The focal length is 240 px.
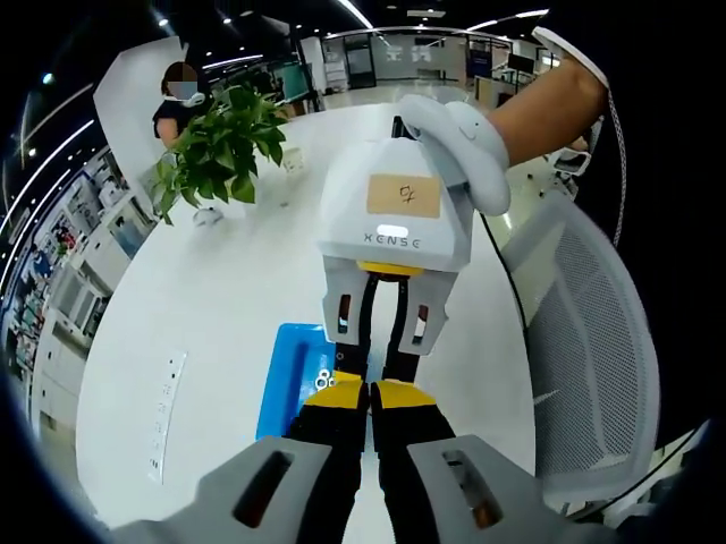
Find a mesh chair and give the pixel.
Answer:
[590,340]

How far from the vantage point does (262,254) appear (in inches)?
18.66

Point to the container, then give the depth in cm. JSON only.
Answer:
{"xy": [286, 380], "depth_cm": 29.1}

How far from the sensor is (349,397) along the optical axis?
9.2cm

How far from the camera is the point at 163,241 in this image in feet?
1.98

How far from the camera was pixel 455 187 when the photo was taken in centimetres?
9.5

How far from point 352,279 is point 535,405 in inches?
14.73

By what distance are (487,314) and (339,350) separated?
261mm

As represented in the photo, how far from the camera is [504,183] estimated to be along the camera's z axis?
79mm

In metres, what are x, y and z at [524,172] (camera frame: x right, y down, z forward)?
(1.602, -1.026, 1.917)

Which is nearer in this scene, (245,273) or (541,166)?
(245,273)

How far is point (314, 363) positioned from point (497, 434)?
0.874 feet

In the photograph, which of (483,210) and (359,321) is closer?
(483,210)

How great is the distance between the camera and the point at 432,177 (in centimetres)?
8.2

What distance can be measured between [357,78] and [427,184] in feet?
21.36

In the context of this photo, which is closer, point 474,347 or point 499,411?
point 499,411

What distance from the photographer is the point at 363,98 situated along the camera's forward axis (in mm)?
3767

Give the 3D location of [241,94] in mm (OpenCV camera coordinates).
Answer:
(-292, -410, 377)

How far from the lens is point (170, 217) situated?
721 mm
